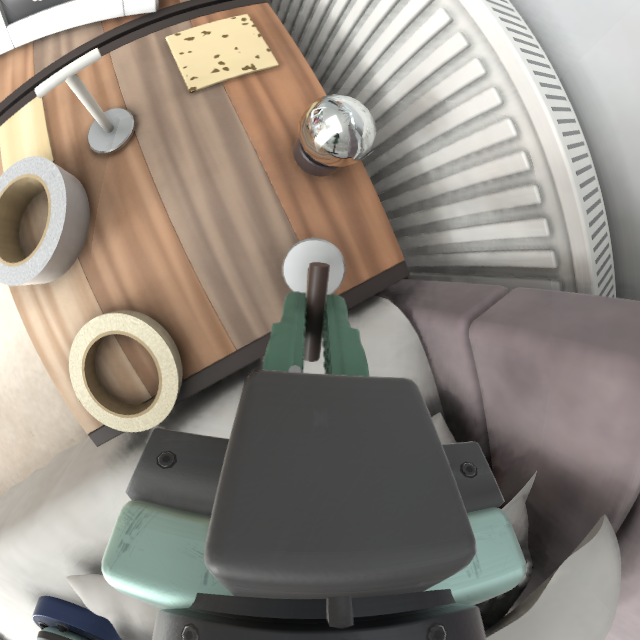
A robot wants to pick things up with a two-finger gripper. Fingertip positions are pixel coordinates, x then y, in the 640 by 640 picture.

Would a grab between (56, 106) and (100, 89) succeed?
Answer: No

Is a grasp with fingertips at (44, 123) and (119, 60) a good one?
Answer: Yes

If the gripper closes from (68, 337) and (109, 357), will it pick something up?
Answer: Yes

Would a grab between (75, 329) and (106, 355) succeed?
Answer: Yes

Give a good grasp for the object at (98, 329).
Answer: [[84, 315], [110, 349]]

